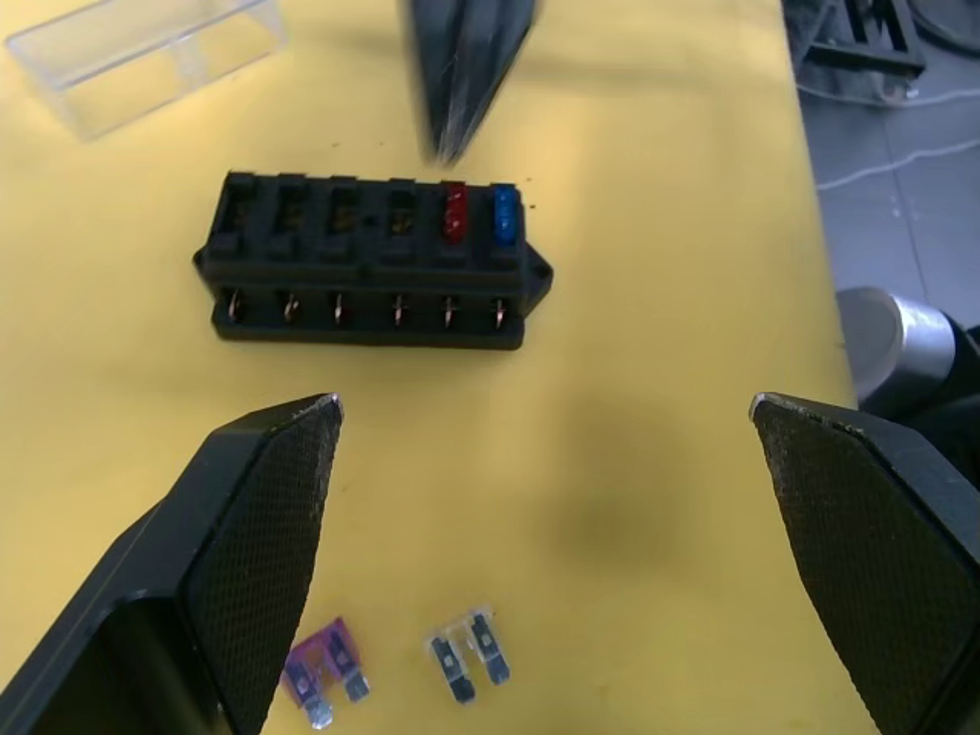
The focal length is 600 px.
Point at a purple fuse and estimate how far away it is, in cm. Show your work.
Position in the image: (336, 663)
Opposite edges: (293, 696), (357, 657)
Apparent size = √((357 − 293)² + (696 − 657)²) = 75 px
Physical size ≈ 1.7 cm
Distance from the camera = focal length × physical size / apparent size = 600 × 1.7 / 75 = 13.6 cm
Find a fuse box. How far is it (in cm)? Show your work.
Position in the image: (375, 264)
Opposite edges: (370, 343), (375, 181)
Apparent size = √((375 − 370)² + (343 − 181)²) = 162 px
Physical size ≈ 4.8 cm
Distance from the camera = focal length × physical size / apparent size = 600 × 4.8 / 162 = 17.8 cm
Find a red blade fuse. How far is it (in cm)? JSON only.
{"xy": [454, 215], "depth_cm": 16.9}
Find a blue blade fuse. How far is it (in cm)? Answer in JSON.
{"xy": [503, 215], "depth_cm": 17.0}
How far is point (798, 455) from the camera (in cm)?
8.7
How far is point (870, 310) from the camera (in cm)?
40.1
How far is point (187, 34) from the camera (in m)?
0.225
